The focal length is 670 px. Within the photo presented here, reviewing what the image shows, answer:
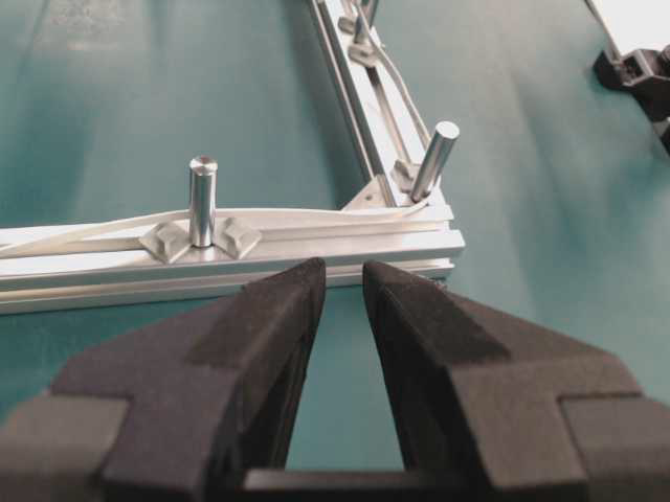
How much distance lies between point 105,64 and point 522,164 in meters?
0.294

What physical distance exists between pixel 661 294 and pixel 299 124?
253 mm

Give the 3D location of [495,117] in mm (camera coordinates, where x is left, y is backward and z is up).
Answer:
(-127, -490, 95)

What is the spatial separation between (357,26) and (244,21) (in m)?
0.100

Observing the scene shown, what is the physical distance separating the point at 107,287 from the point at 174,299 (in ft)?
0.114

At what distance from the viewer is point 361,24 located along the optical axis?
453 mm

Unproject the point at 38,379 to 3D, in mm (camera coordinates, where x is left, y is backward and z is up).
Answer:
(131, -306, -61)

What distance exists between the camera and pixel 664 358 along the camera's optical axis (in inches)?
14.86

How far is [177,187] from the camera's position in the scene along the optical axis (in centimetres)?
39.3

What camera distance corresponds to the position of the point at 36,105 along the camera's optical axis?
41.6cm

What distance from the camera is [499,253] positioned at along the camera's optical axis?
0.406 m

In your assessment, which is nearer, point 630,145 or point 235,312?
point 235,312

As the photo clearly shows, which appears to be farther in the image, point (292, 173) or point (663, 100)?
point (663, 100)

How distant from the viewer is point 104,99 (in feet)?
1.408

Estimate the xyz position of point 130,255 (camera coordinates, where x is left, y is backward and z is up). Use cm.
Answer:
(9.3, -32.3, -0.4)

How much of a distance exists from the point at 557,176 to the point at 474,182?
0.065 metres

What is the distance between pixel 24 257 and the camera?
12.36 inches

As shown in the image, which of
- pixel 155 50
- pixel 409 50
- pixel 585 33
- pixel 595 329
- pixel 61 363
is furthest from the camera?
pixel 585 33

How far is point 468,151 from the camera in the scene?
461mm

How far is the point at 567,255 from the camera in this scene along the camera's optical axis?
41.4 cm

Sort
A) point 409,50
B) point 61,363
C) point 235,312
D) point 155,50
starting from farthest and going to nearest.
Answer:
point 409,50, point 155,50, point 61,363, point 235,312
